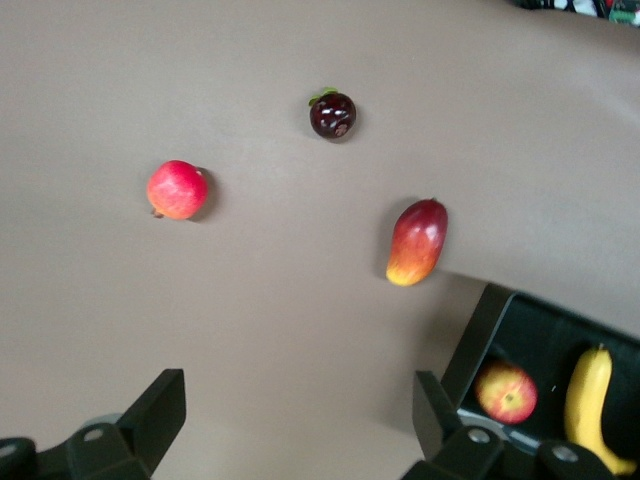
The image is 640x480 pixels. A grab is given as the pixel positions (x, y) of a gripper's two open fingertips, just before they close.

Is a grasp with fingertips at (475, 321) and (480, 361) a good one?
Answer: No

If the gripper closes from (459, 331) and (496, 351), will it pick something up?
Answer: Yes

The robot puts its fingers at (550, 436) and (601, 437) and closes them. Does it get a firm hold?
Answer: No

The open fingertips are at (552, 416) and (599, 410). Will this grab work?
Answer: Yes

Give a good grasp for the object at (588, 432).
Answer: [[552, 393], [606, 399]]

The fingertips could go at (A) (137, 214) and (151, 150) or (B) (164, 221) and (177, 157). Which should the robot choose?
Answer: B

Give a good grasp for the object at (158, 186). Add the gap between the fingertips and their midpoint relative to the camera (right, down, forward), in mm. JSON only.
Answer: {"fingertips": [[179, 222], [180, 156]], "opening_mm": 90, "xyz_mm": [-196, -74, 530]}

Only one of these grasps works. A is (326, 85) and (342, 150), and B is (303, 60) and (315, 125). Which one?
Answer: A

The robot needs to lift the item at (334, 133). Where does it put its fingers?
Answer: [[305, 127], [362, 108]]

